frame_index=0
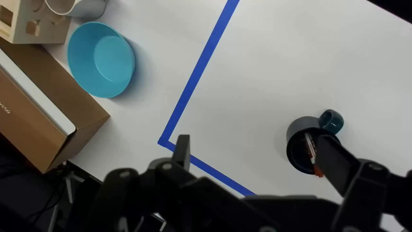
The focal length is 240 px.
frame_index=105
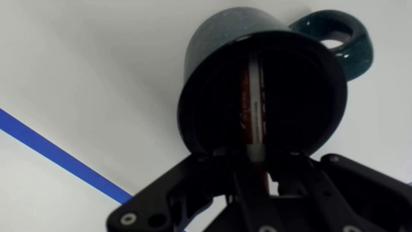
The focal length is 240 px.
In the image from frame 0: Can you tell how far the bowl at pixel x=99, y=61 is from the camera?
63 cm
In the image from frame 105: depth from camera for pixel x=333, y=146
29 cm
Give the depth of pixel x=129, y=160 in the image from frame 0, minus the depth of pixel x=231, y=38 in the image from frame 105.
60 cm
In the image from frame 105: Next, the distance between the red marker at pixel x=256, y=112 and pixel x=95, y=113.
17 cm
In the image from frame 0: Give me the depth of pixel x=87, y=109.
63 cm
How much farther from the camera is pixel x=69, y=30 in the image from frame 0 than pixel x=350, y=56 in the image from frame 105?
49 cm
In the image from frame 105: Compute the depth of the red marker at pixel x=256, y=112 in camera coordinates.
15 cm
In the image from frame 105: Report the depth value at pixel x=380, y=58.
22 cm
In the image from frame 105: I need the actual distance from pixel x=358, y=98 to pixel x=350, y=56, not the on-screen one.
13 cm
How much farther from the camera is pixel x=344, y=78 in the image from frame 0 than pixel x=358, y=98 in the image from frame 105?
25 cm
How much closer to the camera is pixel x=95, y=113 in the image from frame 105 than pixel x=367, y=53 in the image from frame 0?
23 cm
